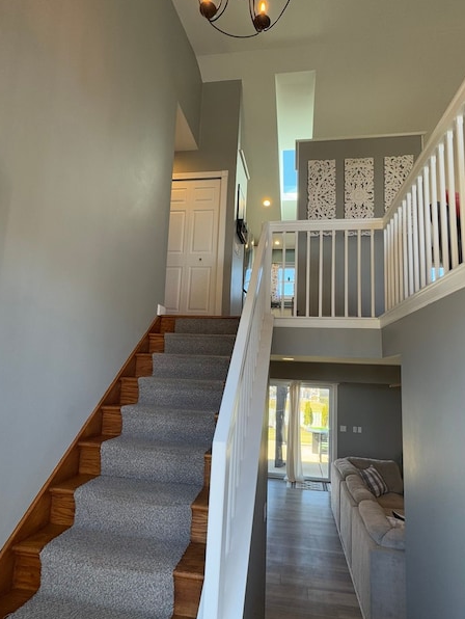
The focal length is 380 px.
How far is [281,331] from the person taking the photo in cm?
346

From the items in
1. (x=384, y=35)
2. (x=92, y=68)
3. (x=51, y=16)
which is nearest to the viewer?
(x=51, y=16)

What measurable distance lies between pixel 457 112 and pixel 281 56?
3421 millimetres

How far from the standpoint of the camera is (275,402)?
31.2ft

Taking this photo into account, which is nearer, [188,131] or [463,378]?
[463,378]

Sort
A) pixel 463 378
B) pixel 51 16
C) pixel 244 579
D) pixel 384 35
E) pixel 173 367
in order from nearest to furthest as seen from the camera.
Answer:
pixel 244 579, pixel 463 378, pixel 51 16, pixel 173 367, pixel 384 35

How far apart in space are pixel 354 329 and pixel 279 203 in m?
5.74

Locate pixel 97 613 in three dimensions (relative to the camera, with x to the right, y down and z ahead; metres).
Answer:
(-0.57, 1.29, 1.58)

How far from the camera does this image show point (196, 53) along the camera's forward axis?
15.4 feet

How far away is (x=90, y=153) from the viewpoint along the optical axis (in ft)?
8.05

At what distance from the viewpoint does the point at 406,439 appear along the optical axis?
248 cm

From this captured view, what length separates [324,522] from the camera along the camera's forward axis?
6437mm

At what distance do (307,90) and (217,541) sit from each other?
578cm

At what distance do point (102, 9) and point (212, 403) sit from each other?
2.74m

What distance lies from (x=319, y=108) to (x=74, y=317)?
14.8 feet

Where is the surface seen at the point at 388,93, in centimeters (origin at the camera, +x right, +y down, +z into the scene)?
(199, -273, 487)

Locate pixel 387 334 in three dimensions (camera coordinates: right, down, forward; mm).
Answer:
(1260, 210, 3049)

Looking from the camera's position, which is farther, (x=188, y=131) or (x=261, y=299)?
(x=188, y=131)

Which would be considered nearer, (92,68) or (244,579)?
(244,579)

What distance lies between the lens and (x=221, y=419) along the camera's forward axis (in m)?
1.31

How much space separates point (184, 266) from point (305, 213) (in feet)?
5.81

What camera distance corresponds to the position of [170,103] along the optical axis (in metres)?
3.93

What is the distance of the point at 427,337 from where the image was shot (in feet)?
7.16
